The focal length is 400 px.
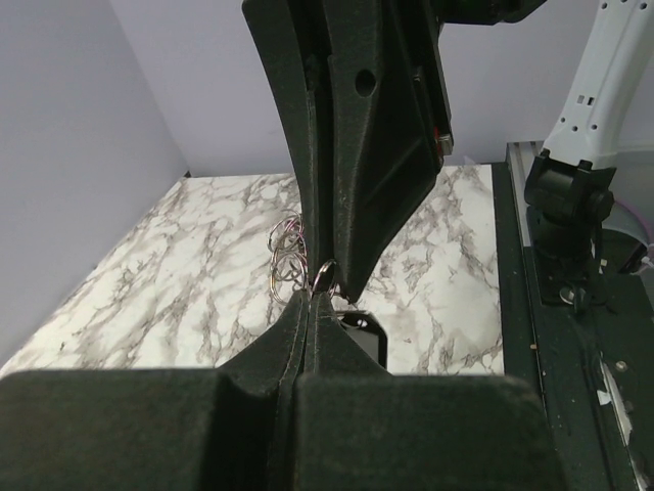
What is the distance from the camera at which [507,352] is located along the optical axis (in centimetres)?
45.9

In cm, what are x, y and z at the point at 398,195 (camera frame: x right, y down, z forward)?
(2.9, -2.3, 17.1)

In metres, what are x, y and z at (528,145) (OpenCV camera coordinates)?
(0.383, -0.201, 0.765)

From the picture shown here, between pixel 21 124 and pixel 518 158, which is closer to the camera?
pixel 21 124

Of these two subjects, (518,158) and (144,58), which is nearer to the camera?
(518,158)

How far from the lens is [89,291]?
2.303 feet

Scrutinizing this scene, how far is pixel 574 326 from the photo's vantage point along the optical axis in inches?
18.14

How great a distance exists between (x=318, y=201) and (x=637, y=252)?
0.547 metres

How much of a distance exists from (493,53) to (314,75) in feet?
2.136

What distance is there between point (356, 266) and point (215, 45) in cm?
79.1

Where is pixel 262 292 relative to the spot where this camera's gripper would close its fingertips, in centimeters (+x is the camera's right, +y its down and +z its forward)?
(-9.7, 4.5, 46.4)

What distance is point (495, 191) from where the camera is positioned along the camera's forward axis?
27.08 inches

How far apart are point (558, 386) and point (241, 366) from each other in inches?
17.24

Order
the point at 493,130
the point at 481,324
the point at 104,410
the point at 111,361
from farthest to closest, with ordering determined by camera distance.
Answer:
the point at 493,130 > the point at 111,361 > the point at 481,324 > the point at 104,410

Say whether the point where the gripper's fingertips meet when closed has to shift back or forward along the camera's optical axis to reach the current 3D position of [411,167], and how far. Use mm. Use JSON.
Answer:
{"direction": "forward", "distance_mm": 23}

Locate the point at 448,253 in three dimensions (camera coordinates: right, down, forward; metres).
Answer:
(0.176, 0.004, 0.595)

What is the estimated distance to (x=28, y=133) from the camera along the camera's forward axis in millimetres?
632

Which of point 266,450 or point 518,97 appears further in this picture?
point 518,97

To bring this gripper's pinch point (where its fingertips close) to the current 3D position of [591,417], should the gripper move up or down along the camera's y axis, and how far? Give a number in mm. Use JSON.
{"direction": "down", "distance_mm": 144}

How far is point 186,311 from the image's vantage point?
612mm

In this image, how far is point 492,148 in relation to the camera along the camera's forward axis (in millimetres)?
792

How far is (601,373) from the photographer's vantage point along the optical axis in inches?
16.31

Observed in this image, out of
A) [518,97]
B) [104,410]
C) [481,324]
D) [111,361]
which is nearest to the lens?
[104,410]

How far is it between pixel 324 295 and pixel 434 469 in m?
0.110

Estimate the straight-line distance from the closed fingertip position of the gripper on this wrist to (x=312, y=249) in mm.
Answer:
21

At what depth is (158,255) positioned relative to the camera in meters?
0.742

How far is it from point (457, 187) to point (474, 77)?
0.199 meters
